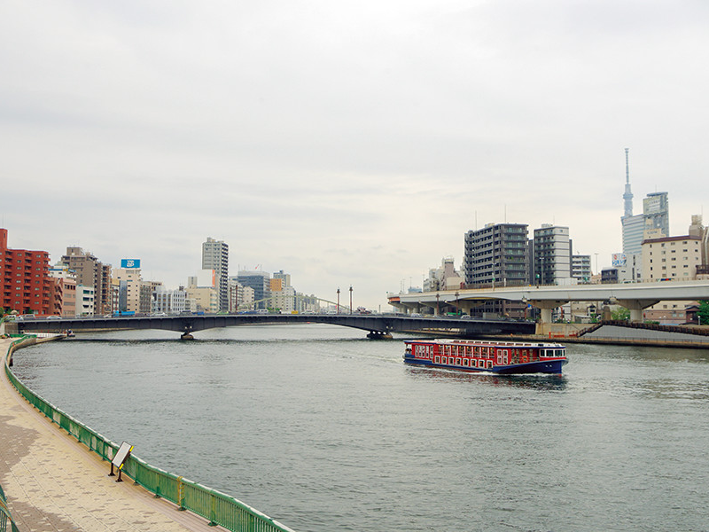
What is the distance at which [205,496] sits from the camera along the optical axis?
20580 millimetres

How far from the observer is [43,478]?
24.9 m

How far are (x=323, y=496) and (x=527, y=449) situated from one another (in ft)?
50.0

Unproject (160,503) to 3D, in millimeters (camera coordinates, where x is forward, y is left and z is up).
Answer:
(22147, 7057, -8642)

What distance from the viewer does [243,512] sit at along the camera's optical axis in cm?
1859

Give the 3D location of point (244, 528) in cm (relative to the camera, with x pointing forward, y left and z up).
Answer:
(1864, 338, -803)

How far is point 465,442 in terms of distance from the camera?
40.1 meters

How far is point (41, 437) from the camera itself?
1287 inches

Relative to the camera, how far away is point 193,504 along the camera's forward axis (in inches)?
832

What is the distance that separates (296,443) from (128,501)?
17840 mm

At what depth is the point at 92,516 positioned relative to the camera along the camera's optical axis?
67.1 feet

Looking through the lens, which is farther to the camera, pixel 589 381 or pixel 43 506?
pixel 589 381

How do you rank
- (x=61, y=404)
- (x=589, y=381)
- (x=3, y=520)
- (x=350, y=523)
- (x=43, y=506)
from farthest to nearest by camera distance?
(x=589, y=381) → (x=61, y=404) → (x=350, y=523) → (x=43, y=506) → (x=3, y=520)

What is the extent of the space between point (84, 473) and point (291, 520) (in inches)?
354

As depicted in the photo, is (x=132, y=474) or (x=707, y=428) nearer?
(x=132, y=474)

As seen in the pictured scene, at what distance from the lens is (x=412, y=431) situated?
43368 mm

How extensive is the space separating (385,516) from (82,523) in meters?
12.5

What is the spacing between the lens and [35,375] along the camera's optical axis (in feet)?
248

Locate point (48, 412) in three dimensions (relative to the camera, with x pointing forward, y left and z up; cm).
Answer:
(3861, 1947, -933)

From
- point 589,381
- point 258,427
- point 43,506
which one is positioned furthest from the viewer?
point 589,381

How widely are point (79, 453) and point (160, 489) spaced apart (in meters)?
8.89

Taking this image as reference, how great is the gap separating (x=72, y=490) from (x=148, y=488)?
2.91 metres

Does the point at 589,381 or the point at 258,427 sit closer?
the point at 258,427
